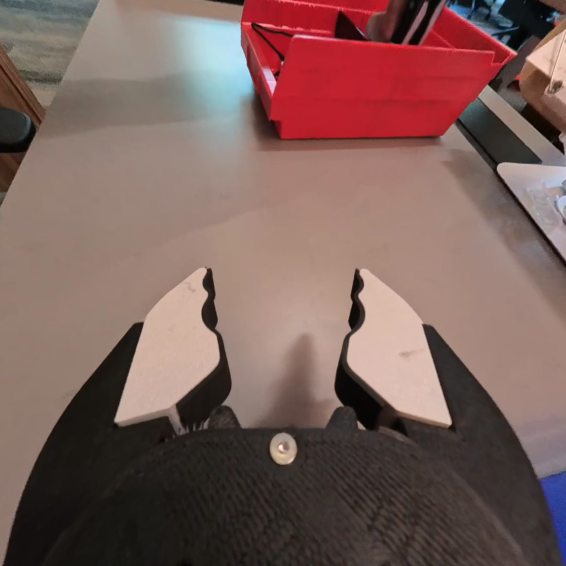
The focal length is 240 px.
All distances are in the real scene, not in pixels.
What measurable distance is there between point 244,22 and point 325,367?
0.478m

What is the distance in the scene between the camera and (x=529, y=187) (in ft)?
1.088

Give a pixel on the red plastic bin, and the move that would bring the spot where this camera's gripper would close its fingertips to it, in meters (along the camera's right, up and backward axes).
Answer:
[367,101], offset (0.103, 0.213, -0.145)

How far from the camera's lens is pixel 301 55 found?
0.236 m

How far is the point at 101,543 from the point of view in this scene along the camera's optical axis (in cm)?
3.8

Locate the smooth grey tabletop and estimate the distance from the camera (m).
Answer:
[183, 189], 0.248 m

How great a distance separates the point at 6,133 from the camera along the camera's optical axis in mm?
279

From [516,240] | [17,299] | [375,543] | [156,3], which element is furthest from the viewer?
[156,3]

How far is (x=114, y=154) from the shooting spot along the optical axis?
0.844ft

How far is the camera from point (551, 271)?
10.41 inches

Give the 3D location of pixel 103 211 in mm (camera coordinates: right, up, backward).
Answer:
(-167, 67, -221)

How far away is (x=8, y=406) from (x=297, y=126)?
1.203 ft

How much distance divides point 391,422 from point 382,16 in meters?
0.451

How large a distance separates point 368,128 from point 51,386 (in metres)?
0.421

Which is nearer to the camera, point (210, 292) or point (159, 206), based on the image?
point (210, 292)

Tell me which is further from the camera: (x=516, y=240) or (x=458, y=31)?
(x=458, y=31)

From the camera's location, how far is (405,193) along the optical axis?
29.6 cm

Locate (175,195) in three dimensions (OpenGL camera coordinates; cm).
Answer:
(-10.9, 8.9, -24.3)

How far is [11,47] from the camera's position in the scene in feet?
5.101
